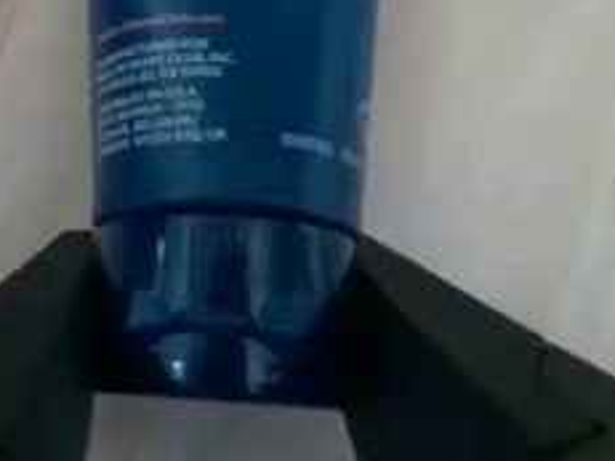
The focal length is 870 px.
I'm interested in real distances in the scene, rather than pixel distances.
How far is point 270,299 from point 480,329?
0.78 inches

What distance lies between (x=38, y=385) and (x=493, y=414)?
0.116 feet

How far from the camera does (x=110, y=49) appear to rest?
0.295 feet

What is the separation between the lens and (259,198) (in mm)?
89

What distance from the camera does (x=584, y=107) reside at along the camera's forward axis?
12.1cm

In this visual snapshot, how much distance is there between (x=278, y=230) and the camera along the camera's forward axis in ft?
0.294

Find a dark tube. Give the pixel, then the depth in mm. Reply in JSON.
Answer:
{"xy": [230, 1], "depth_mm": 89}

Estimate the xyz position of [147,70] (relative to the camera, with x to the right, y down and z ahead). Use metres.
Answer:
(-0.017, -0.017, 0.089)

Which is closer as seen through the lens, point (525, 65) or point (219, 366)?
point (219, 366)

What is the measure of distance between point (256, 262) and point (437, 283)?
1.9 cm

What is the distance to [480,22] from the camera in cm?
11.8

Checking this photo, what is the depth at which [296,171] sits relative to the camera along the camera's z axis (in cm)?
9.0

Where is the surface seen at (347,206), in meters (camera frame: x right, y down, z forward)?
(0.004, -0.003, 0.094)

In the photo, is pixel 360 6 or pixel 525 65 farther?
pixel 525 65

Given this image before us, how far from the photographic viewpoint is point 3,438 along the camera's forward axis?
0.059 m

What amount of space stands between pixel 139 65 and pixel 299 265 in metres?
0.026

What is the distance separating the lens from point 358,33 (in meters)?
0.095

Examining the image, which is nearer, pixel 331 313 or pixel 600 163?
pixel 331 313
